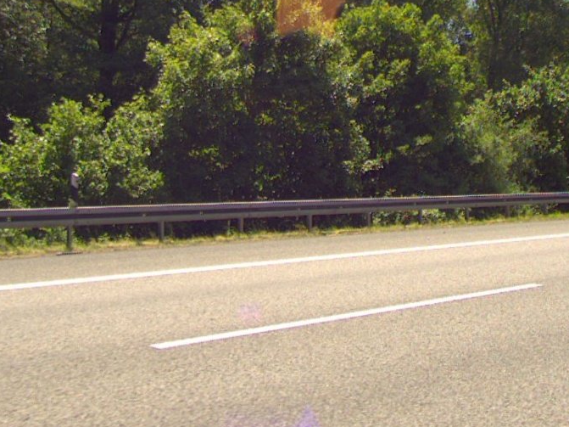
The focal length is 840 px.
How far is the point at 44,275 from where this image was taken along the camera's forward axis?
10802 mm

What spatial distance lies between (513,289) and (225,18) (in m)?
16.3

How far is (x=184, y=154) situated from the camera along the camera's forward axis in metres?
22.5

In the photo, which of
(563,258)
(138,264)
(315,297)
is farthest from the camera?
(563,258)

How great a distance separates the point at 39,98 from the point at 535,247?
23.1 metres

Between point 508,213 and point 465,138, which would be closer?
point 508,213

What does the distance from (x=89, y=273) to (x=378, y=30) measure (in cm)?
2162

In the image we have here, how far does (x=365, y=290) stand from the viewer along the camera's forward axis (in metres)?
9.84

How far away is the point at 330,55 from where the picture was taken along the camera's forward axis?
77.4ft

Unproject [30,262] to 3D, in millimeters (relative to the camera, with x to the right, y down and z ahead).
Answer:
(-3694, 683, 12123)

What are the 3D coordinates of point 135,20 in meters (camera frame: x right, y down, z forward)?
(-6.83, -8.50, 37.87)

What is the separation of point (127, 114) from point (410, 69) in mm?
10268

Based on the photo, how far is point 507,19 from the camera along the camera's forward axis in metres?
67.5

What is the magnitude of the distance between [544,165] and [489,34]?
49487mm

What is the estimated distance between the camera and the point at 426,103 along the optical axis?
27.3 meters

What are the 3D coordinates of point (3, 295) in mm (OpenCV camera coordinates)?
(-3091, 872, 9183)

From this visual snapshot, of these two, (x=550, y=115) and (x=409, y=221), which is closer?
(x=409, y=221)

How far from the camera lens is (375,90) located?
2790 cm

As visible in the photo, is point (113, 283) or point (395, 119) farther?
point (395, 119)

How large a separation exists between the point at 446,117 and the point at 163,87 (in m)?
9.51

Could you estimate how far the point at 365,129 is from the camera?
27416mm

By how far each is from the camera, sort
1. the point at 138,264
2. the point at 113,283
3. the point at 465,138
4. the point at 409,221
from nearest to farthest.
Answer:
the point at 113,283, the point at 138,264, the point at 409,221, the point at 465,138

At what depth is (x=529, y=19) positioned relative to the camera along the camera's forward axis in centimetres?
6859
